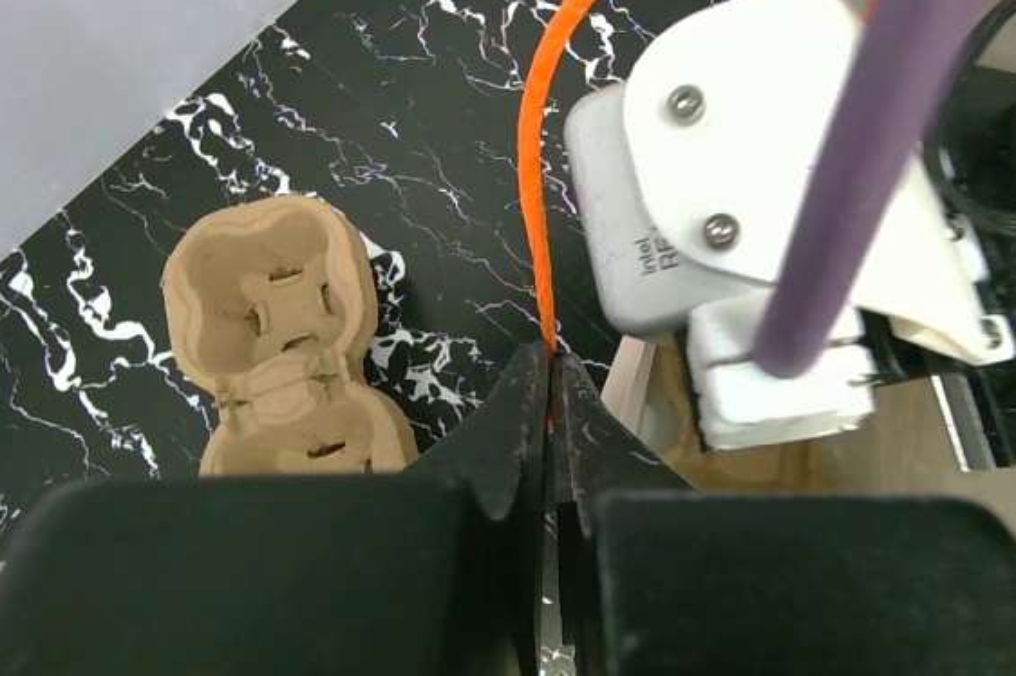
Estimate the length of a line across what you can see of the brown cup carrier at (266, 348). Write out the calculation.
Real size ~ 10.2 cm
Edges: (181, 368), (375, 324)
Apparent size = sqrt((375 - 181)**2 + (368 - 324)**2) = 199 px
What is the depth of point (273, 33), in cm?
50.7
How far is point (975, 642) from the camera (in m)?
0.029
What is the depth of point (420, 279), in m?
0.446
